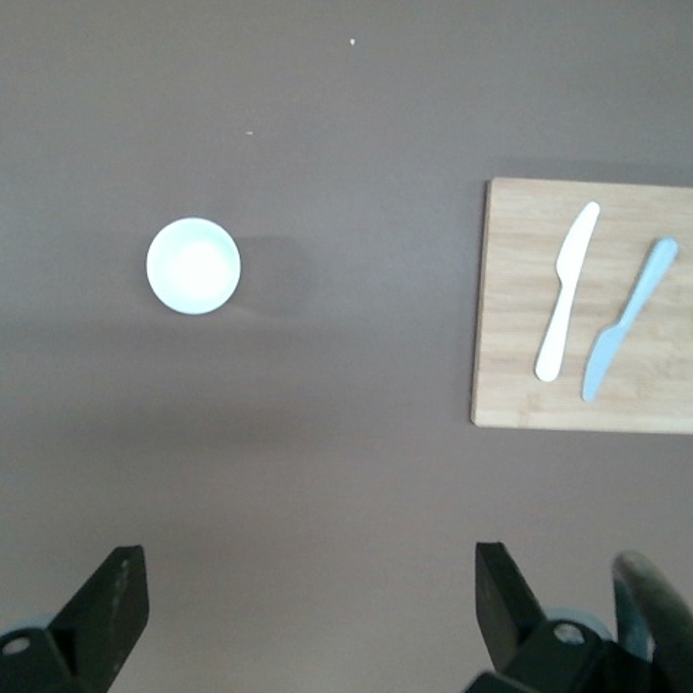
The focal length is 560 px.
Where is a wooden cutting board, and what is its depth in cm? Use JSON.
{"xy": [666, 386], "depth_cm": 55.0}
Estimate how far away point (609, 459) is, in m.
0.569
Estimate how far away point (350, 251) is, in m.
0.538
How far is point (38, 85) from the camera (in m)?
0.512
